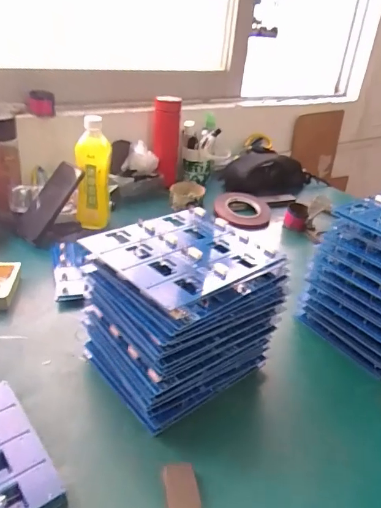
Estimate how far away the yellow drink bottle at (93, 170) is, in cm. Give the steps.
Opposite edges: (92, 114), (92, 229)
Physical span ≈ 23.6 cm
Span in pixels = 229 - 114 = 115 px
Focal length ≈ 420 px
Distance = focal length × physical span / span in pixels = 420 × 23.6 / 115 = 86.2 cm
